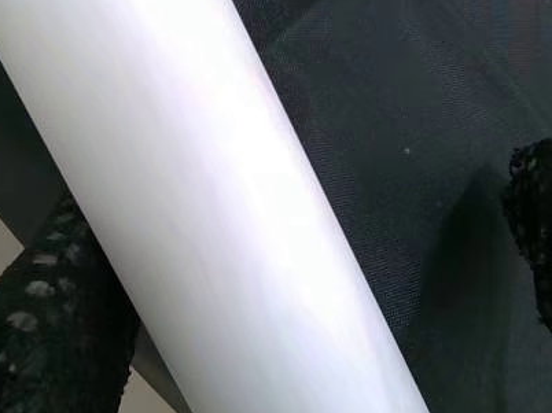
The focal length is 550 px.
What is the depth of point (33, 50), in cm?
6.4
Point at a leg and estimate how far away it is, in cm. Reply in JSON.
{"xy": [166, 152], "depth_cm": 6.3}
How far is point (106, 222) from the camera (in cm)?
6.8
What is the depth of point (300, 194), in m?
0.069
